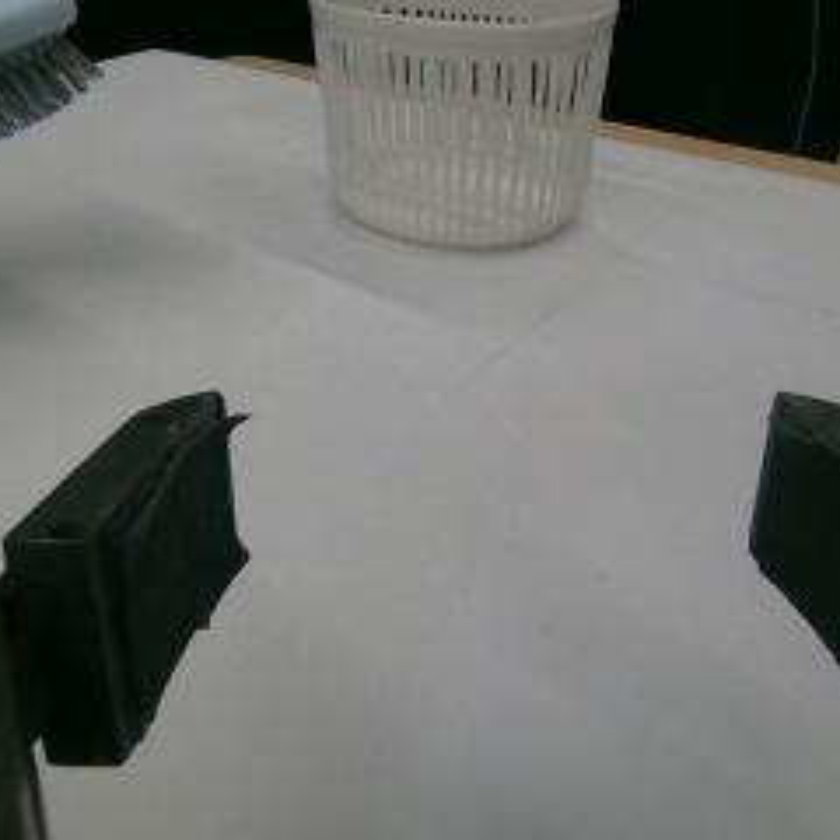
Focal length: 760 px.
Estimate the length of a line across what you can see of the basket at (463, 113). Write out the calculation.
True size ≈ 11.8 cm
Opposite edges: (327, 124), (596, 124)
Size in pixels = 596 − 327 = 269 px
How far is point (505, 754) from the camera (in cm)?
15.5
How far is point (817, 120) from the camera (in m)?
1.466
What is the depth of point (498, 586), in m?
0.189
